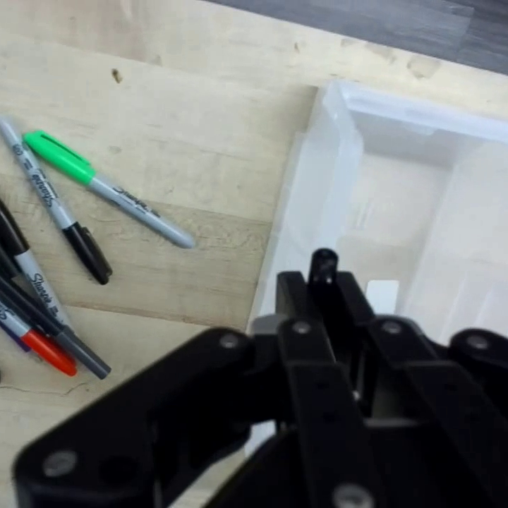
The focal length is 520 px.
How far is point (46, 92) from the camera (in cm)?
34.1
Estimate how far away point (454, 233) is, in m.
0.382
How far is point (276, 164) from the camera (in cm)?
37.3
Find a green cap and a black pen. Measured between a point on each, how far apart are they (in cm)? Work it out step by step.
Green cap: pixel (60, 156), depth ~ 34.5 cm
Black pen: pixel (15, 298), depth ~ 36.9 cm
Offset in the image plane ~ 10.5 cm
Depth offset = 36.9 - 34.5 = 2.4 cm
Distance = sqrt(offset in the image plane**2 + depth offset**2) = sqrt(10.5**2 + 2.4**2) = 10.8 cm
